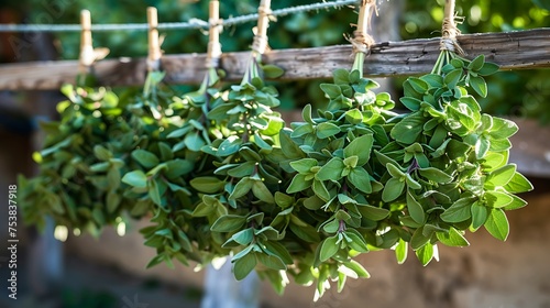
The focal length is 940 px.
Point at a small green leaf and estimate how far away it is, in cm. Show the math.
Location: (408, 128)
Edge pixels: (395, 140), (422, 116)
Apparent size = sqrt((422 - 395)^2 + (140 - 116)^2) = 36 px
True size ≈ 3.2 cm
Distance = focal length * true size / apparent size = 940 * 3.2 / 36 = 83.6 cm
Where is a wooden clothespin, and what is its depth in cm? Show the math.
Location: (87, 45)
Edge pixels: (85, 10), (90, 72)
Apparent size = sqrt((90 - 85)^2 + (72 - 10)^2) = 62 px
True size ≈ 7.3 cm
Distance = focal length * true size / apparent size = 940 * 7.3 / 62 = 110.7 cm
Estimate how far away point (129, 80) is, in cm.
108.4
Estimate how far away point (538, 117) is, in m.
1.24
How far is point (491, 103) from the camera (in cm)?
130.3
